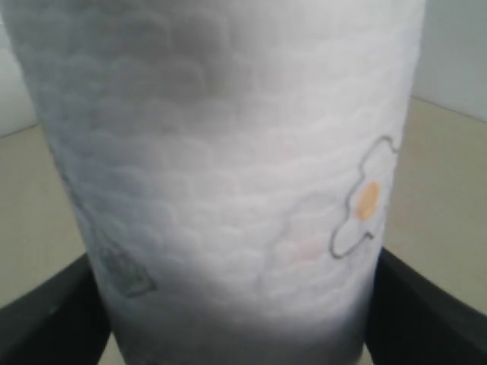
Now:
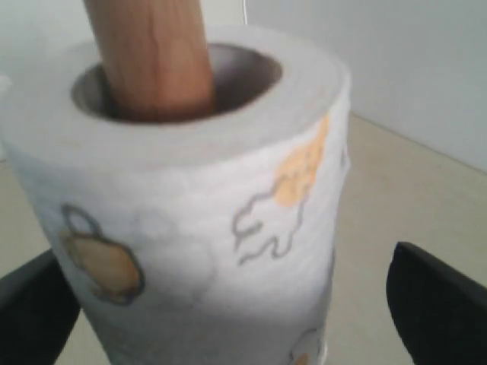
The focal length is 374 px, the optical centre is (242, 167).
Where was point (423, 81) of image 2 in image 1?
[459, 37]
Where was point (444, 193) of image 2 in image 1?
[486, 159]
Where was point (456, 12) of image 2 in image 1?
out of view
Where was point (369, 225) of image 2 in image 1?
[399, 193]
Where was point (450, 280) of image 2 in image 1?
on the gripper
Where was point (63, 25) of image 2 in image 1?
out of view
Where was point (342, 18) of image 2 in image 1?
out of view
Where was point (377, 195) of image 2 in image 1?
[408, 162]
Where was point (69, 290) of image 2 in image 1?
on the gripper
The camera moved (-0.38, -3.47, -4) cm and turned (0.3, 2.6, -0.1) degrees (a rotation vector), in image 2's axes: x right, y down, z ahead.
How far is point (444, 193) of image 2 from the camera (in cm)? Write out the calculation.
Match in image 1: (486, 159)
Lens distortion: small
Corrected for the turn = (486, 159) rotated by (-0.3, -2.6, 0.1) degrees = (462, 162)
Parallax in y = 162 - 193 = -31 px
Pixels from centre = 162 - 167 = -5 px
Depth = (focal length * move down - pixels from centre * move ahead) / parallax = (374 * (-3.47) - (-5) * (-4)) / (-31) = (-1297.78 - 20) / (-31) = -1317.78 / (-31) = 42.5 cm
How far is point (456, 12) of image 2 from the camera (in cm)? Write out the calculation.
Match in image 1: out of view, so can't triangulate
Depth by eye ≈ 39.6 cm
